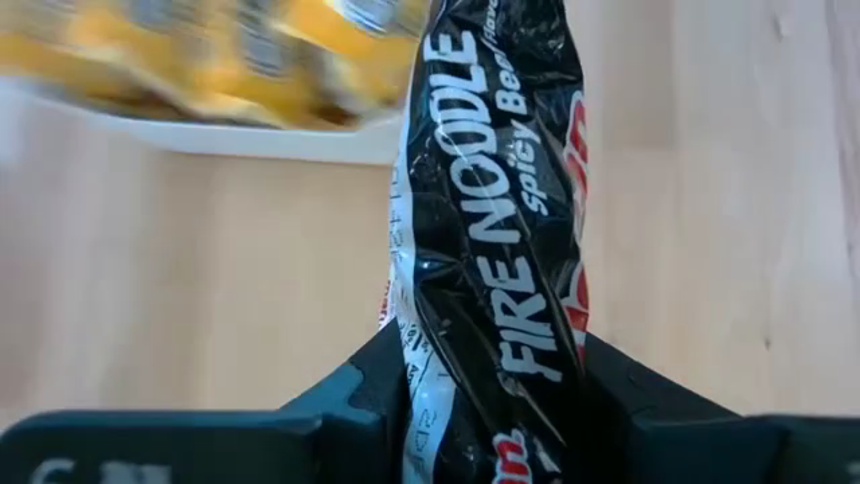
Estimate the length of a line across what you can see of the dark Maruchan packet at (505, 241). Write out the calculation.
True size: about 3.1 cm
Edges: (390, 241), (578, 241)
Size in pixels = 578 - 390 = 188 px
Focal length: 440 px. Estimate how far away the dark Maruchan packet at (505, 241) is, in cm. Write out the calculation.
Distance from the camera = focal length * true size / size in pixels = 440 * 3.1 / 188 = 7.3 cm
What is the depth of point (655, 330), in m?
0.245
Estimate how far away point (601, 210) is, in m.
0.256
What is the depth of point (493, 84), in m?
0.073
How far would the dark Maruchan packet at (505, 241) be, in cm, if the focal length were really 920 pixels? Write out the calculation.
Distance from the camera = focal length * true size / size in pixels = 920 * 3.1 / 188 = 15.2 cm
